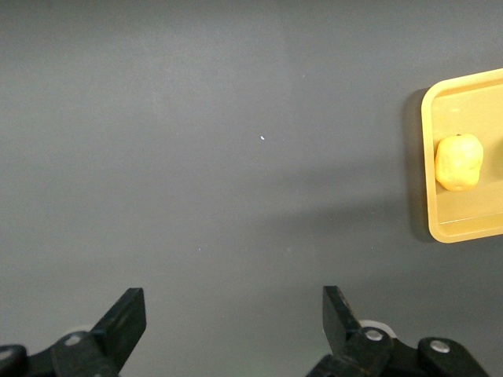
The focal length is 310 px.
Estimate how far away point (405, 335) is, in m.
0.582
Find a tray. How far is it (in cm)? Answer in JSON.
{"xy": [464, 227], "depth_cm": 51.4}
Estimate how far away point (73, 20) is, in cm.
45.5
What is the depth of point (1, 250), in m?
0.548
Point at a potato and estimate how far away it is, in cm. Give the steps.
Location: (457, 160)
Edge pixels: (459, 134), (459, 191)
Apparent size = 191 - 134 = 57 px
Real size ≈ 8.8 cm
Depth = focal length · real size / apparent size = 310 · 8.8 / 57 = 47.9 cm
